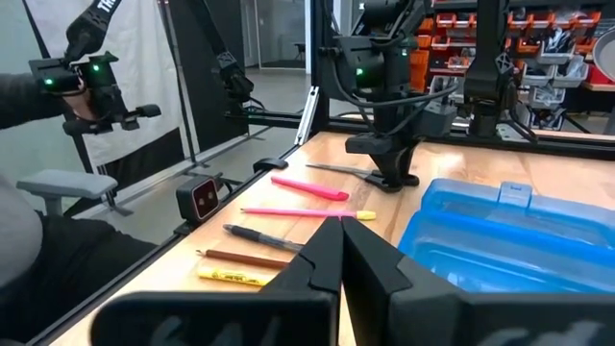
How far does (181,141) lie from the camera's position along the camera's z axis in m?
2.361

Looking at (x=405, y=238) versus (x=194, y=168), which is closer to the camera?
(x=405, y=238)

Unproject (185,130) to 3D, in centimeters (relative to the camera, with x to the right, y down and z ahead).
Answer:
(-94.0, -33.2, 237.3)

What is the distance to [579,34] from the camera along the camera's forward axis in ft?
5.139

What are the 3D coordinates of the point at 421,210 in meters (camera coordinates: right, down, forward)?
(0.145, 0.047, 0.400)

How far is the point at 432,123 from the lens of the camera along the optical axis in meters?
0.401

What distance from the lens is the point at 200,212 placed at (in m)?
0.382

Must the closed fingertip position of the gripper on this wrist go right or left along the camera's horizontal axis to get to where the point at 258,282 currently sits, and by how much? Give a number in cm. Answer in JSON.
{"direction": "left", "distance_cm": 5.8}

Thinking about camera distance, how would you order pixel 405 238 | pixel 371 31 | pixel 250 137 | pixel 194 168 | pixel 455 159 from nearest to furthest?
pixel 405 238 → pixel 371 31 → pixel 455 159 → pixel 194 168 → pixel 250 137

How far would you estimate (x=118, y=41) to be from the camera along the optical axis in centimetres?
179.7

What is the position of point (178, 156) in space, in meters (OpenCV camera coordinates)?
(-0.992, -0.132, 2.356)

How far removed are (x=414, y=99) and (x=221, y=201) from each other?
289 millimetres

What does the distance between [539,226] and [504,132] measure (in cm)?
33.5

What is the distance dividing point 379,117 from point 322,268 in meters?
0.374

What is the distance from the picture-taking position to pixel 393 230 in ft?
1.232

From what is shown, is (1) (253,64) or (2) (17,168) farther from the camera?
(1) (253,64)

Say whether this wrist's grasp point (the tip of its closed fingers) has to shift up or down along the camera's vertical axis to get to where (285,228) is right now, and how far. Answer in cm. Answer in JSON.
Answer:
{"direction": "down", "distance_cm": 4.9}

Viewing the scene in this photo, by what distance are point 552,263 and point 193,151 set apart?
2.476 metres

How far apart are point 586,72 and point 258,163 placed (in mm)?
1926

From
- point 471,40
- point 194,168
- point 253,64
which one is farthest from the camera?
point 253,64

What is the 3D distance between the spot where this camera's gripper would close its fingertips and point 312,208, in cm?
31.7

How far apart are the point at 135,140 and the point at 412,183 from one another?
78.99 inches

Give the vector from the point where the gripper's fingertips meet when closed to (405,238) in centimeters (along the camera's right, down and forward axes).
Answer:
(9.9, 5.5, 24.0)

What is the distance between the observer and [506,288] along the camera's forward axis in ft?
0.937

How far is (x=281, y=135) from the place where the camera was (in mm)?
3069

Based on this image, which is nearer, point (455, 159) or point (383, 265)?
point (383, 265)

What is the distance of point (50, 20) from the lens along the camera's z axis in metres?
1.510
